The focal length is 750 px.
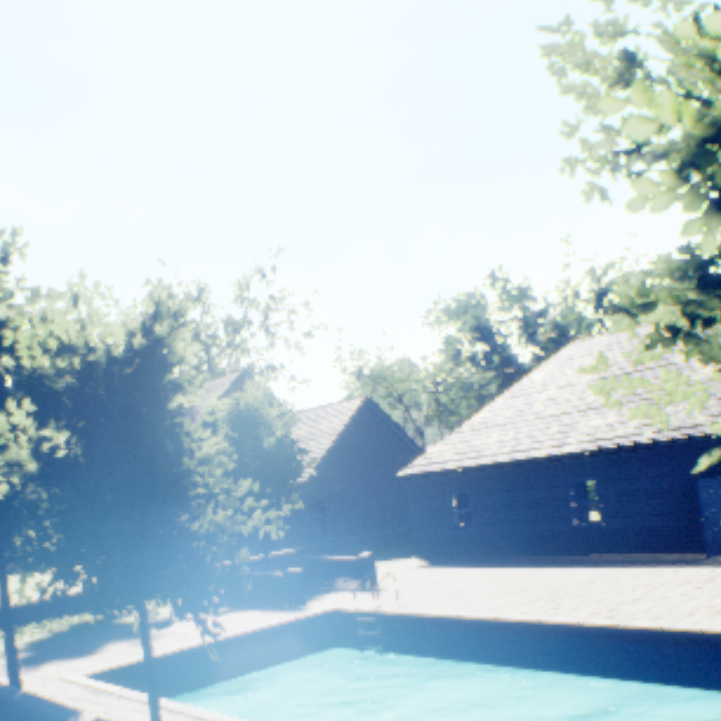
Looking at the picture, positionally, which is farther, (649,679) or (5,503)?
(649,679)

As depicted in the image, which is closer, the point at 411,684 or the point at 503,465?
the point at 411,684

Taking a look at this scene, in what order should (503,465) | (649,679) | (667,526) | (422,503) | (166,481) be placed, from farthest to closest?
(422,503), (503,465), (667,526), (649,679), (166,481)

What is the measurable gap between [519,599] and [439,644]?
97.4 inches

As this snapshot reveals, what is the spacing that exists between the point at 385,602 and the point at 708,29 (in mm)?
18620

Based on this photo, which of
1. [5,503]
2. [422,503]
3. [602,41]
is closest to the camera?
[602,41]

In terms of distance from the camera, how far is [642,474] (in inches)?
972

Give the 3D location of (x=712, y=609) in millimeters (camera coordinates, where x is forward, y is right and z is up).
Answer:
(15315, 6863, -5039)

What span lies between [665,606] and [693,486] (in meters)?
8.47

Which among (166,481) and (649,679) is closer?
(166,481)

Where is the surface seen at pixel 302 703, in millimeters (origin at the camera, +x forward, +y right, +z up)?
(18500, -1485, -9040)

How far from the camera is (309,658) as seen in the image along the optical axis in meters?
19.0

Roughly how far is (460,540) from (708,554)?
9.26m

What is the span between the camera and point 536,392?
3054cm

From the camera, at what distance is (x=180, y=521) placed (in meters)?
9.60

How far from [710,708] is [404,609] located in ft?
24.5

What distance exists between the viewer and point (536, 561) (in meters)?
25.3

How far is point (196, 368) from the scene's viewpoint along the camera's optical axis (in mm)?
63220

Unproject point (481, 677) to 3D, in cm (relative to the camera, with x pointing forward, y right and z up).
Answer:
(1649, 272, -721)

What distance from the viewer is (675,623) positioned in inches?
566

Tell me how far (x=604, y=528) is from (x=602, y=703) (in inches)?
443

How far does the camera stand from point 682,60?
4.86 metres

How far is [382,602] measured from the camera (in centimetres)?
2033
